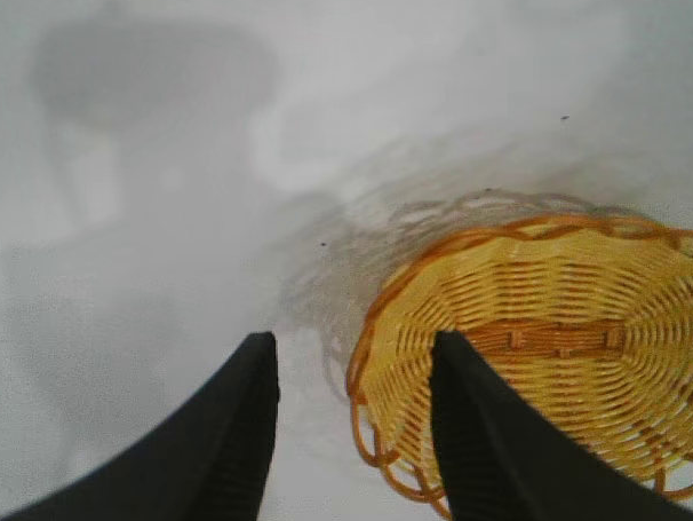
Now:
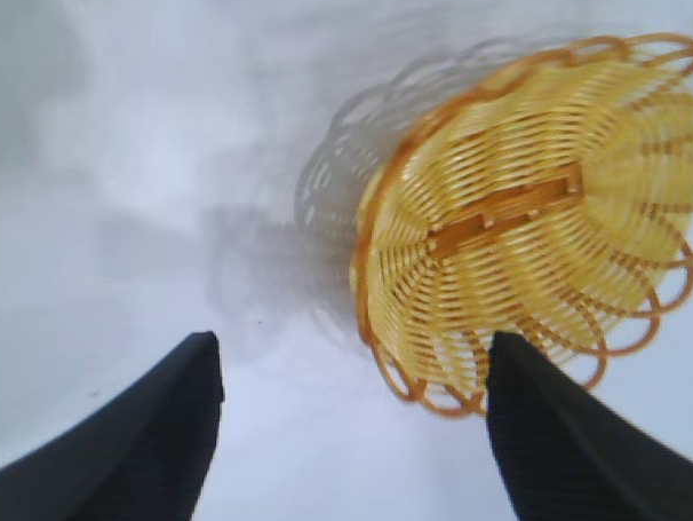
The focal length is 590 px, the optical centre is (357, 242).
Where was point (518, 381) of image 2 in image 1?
on the gripper
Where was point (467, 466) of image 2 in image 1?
out of view
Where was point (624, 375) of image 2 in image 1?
out of view
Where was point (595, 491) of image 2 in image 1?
on the gripper
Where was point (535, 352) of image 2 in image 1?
on the gripper
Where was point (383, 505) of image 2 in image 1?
out of view
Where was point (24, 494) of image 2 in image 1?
on the gripper
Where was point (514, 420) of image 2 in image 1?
on the gripper
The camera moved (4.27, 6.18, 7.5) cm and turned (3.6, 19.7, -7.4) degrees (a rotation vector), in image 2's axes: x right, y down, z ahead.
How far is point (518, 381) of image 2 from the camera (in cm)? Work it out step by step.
Same point in image 1: it moves with the camera, so can't triangulate
Depth: about 10.5 cm
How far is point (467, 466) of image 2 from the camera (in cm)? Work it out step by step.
Same point in image 1: out of view, so can't triangulate
Depth: about 26.5 cm
